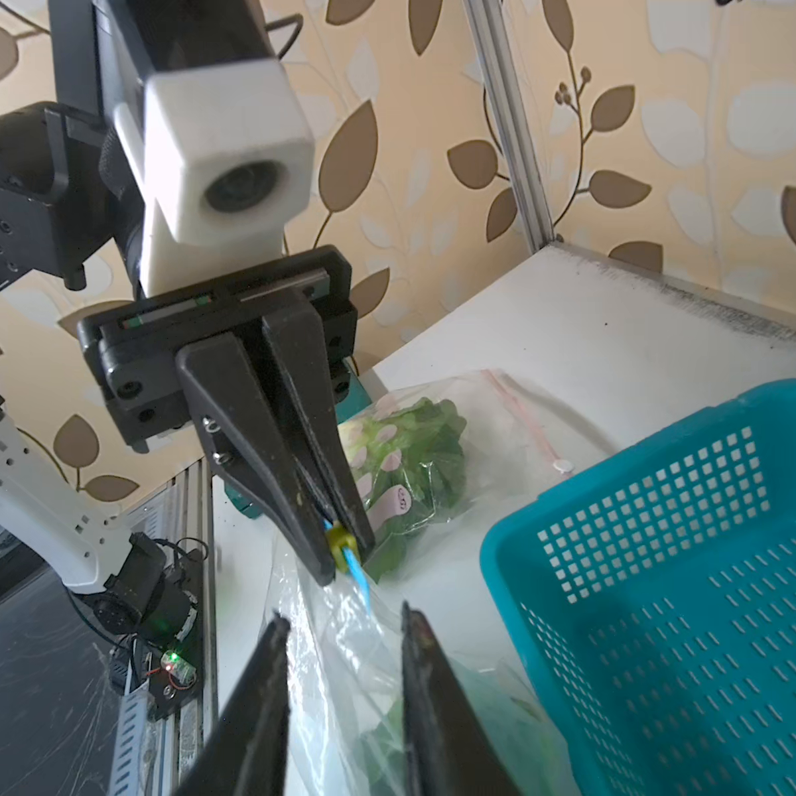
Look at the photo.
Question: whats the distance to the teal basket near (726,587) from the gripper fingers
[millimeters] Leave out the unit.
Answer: 387

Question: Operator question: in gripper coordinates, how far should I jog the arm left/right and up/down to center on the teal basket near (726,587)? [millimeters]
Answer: 290 to the right; 185 down

